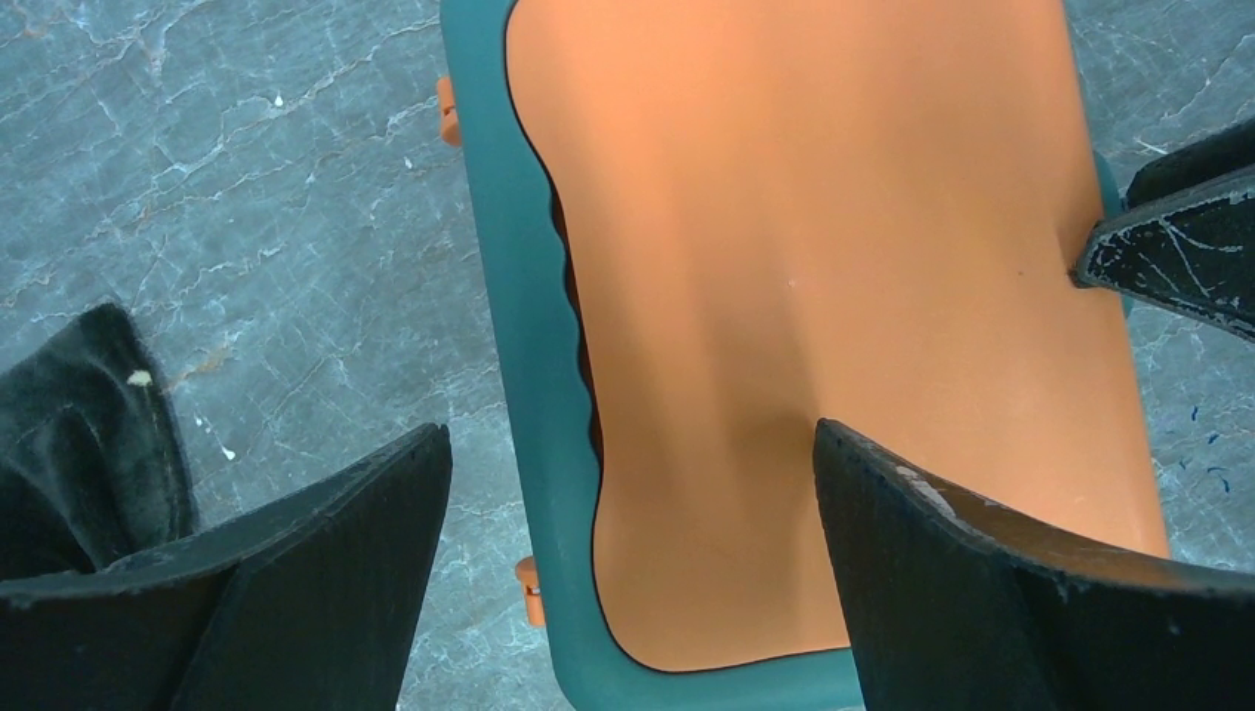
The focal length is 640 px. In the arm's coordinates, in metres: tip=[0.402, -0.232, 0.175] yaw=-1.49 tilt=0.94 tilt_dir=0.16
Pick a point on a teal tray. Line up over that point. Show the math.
Teal tray: at (799, 682)
Where the gripper would land: (633, 435)
Offset right in the image ≈ 0.039 m
Offset up in the image ≈ -0.059 m
Image right, in the arm's axes = (cos(yaw), sin(yaw)) = (cos(-1.49), sin(-1.49)) = (0.081, -0.997)
Image up, in the arm's axes = (-sin(yaw), cos(yaw)) = (0.997, 0.081)
Move = offset right × image right + offset up × image up = 0.039 × (0.081, -0.997) + (-0.059) × (0.997, 0.081) = (-0.056, -0.044) m
New position = tip + move = (0.402, -0.232) + (-0.056, -0.044) = (0.346, -0.276) m
Length of the move = √((-0.056)² + (-0.044)²) = 0.071 m
Lined up already (within 0.02 m)? 0.071 ≥ 0.02, so no
